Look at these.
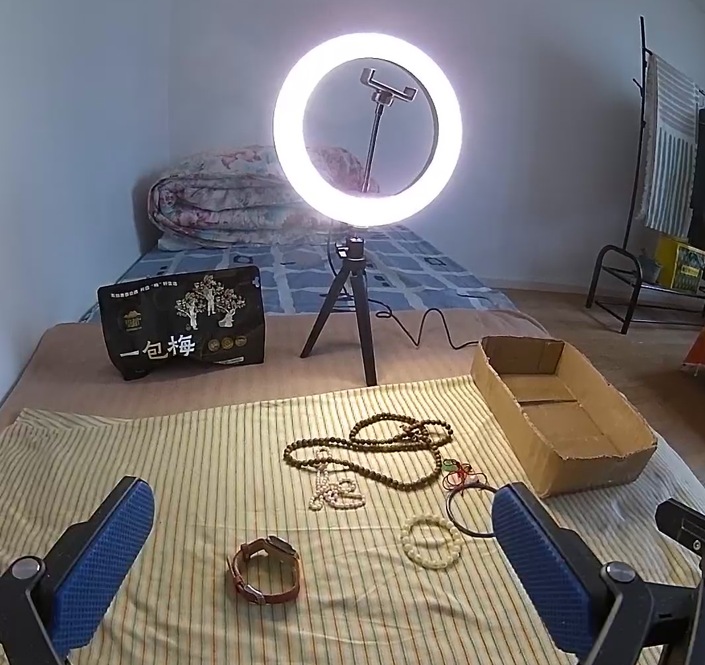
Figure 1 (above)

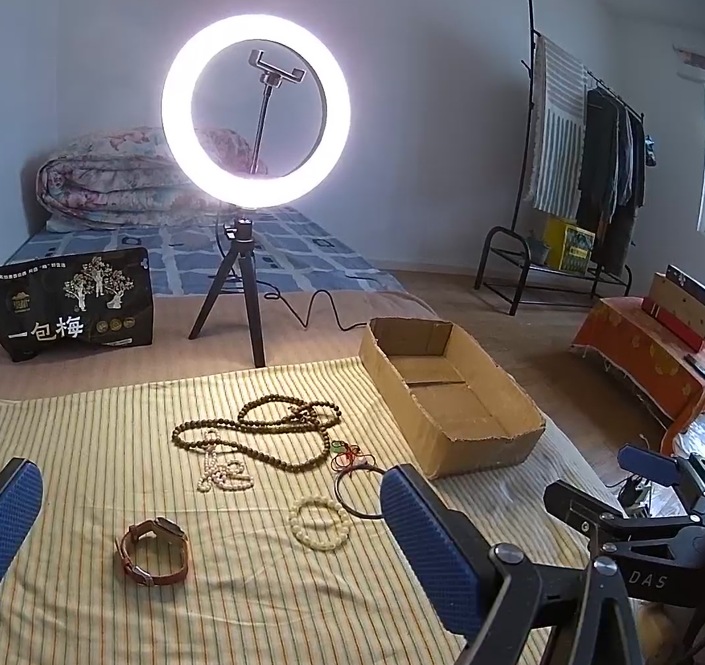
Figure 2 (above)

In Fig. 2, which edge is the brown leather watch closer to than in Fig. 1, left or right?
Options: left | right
left

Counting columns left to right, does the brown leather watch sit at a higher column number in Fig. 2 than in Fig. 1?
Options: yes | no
no

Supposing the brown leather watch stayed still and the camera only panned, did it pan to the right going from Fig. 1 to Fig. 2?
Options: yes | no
yes

